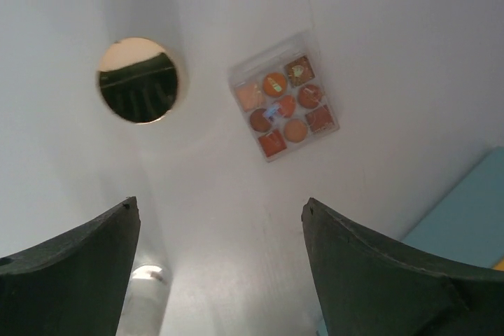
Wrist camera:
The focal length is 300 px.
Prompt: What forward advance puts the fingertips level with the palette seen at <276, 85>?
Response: approximately 12.0 cm

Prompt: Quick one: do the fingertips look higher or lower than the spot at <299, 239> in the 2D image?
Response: higher

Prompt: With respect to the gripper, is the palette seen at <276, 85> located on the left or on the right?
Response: right

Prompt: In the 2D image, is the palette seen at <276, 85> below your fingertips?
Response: no

